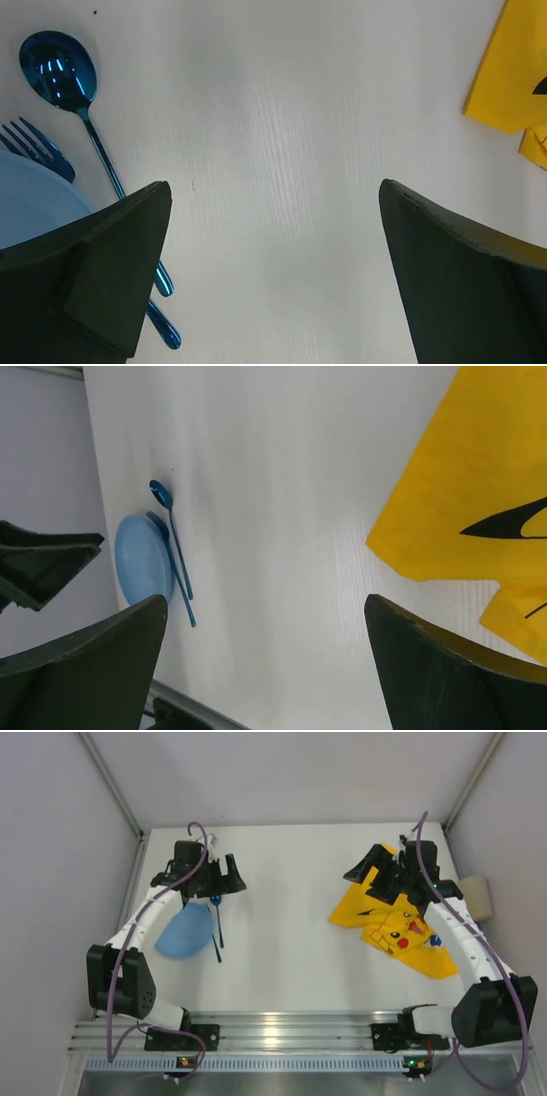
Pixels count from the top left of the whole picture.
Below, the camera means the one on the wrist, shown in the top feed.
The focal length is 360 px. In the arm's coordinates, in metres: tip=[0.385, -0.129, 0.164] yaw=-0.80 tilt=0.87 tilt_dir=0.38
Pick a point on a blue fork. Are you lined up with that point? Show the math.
Blue fork: pixel (33, 146)
Going straight down, the gripper lands at: (198, 152)
Offset right in the picture ≈ -0.110 m
Offset up in the picture ≈ 0.010 m
Picture right, in the arm's axes = (cos(yaw), sin(yaw)) = (cos(-0.80), sin(-0.80)) = (0.697, -0.717)
Picture up, in the arm's axes = (-sin(yaw), cos(yaw)) = (0.717, 0.697)
Move = offset right * picture right + offset up * picture up = -0.110 * (0.697, -0.717) + 0.010 * (0.717, 0.697) = (-0.070, 0.086) m
Goal = tip + move = (0.385, -0.129) + (-0.070, 0.086) = (0.315, -0.043) m
Length of the move = sqrt((-0.070)^2 + 0.086^2) = 0.111 m
Lined up (within 0.02 m)? 0.111 >= 0.02, so no
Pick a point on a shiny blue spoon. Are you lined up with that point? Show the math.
Shiny blue spoon: pixel (60, 71)
Going straight down, the gripper lands at: (198, 152)
Offset right in the picture ≈ -0.090 m
Offset up in the picture ≈ 0.058 m
Picture right, in the arm's axes = (cos(yaw), sin(yaw)) = (cos(-0.80), sin(-0.80)) = (0.697, -0.717)
Picture up, in the arm's axes = (-sin(yaw), cos(yaw)) = (0.717, 0.697)
Move = offset right * picture right + offset up * picture up = -0.090 * (0.697, -0.717) + 0.058 * (0.717, 0.697) = (-0.021, 0.105) m
Goal = tip + move = (0.385, -0.129) + (-0.021, 0.105) = (0.364, -0.024) m
Length of the move = sqrt((-0.021)^2 + 0.105^2) = 0.107 m
Lined up (within 0.02 m)? 0.107 >= 0.02, so no
